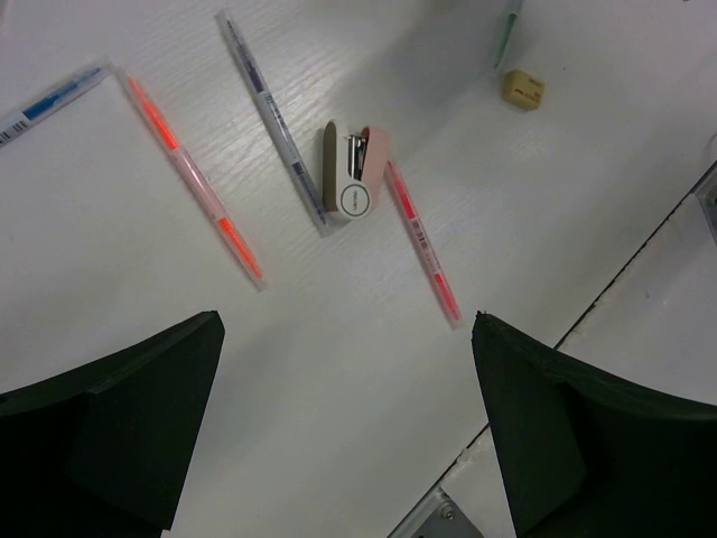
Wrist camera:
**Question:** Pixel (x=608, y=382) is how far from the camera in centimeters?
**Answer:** around 8.6 cm

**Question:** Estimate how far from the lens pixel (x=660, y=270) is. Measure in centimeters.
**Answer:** around 45.6 cm

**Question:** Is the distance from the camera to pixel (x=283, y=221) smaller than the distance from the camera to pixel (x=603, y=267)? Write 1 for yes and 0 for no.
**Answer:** 1

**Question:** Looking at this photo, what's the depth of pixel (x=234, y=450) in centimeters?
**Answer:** around 29.6 cm

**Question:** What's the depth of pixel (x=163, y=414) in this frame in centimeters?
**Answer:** around 10.8 cm

